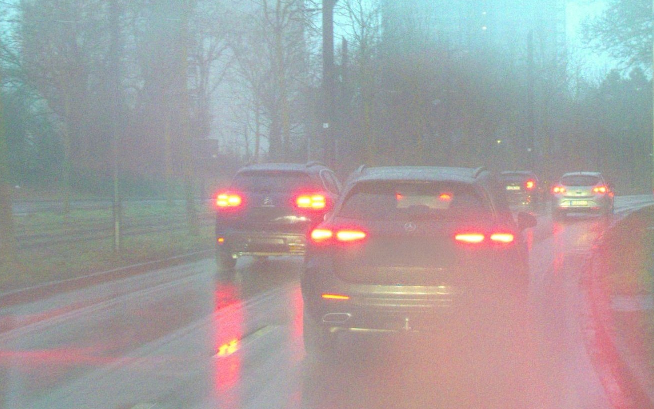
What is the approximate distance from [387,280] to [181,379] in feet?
5.72

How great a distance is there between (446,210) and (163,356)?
245 centimetres

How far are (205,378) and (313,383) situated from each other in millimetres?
825

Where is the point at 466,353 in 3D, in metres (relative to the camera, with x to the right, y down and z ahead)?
(1.07, 1.14, 13.07)

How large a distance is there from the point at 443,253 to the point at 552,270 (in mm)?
846

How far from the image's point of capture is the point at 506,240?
515 inches

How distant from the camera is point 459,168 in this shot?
43.1ft

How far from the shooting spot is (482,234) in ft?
43.0

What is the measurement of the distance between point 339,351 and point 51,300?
25.5ft

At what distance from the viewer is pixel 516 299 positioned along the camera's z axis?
13051 millimetres

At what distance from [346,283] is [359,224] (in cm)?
46

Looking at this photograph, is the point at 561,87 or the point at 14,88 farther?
the point at 14,88

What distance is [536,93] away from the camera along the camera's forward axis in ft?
43.0

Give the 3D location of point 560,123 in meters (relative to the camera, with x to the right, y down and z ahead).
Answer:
(1.79, -0.61, 13.06)

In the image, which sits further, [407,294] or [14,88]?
[14,88]

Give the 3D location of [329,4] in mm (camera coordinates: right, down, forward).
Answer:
(68, -4897, 42265)

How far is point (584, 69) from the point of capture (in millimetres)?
13035

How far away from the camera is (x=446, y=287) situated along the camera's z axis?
43.0 ft

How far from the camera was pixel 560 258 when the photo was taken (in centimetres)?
1312

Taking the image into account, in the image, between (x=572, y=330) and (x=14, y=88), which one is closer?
(x=572, y=330)

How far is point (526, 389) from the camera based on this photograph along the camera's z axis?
12949 mm
